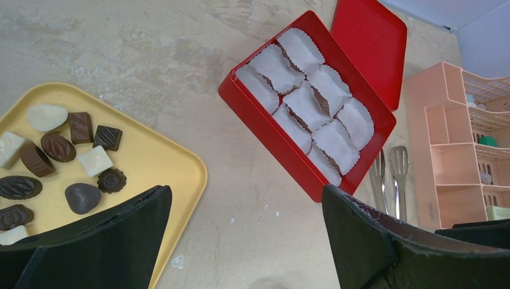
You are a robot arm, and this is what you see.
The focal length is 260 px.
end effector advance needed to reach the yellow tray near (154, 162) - 124 mm
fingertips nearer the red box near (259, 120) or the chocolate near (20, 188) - the red box
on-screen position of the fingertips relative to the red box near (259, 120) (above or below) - below
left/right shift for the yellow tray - 123 mm left
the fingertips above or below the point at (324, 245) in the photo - above
